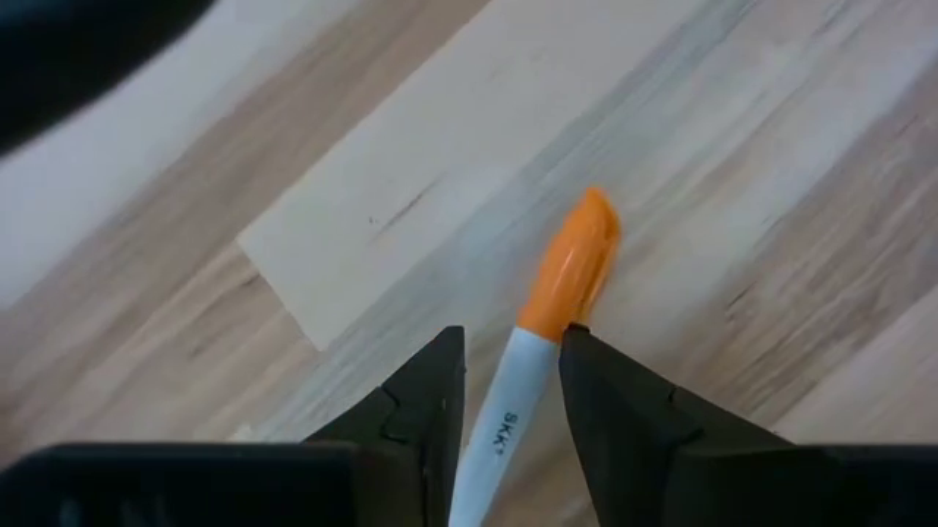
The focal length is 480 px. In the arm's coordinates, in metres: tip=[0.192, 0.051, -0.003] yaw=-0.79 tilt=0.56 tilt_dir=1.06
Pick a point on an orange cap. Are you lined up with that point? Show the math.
Orange cap: pixel (576, 264)
Spot straight below the gripper: (517, 350)
Offset right in the picture ≈ 0.015 m
Offset up in the picture ≈ 0.021 m
Picture right, in the arm's axes = (cos(yaw), sin(yaw)) = (cos(-0.79), sin(-0.79)) = (0.704, -0.710)
Picture up, in the arm's axes = (-sin(yaw), cos(yaw)) = (0.710, 0.704)
Move = offset right × picture right + offset up × picture up = 0.015 × (0.704, -0.710) + 0.021 × (0.710, 0.704) = (0.025, 0.004) m
Target = tip + move = (0.192, 0.051) + (0.025, 0.004) = (0.217, 0.055) m
Distance to move = √(0.025² + 0.004²) = 0.025 m
Lined up (within 0.02 m)? 0.025 ≥ 0.02, so no
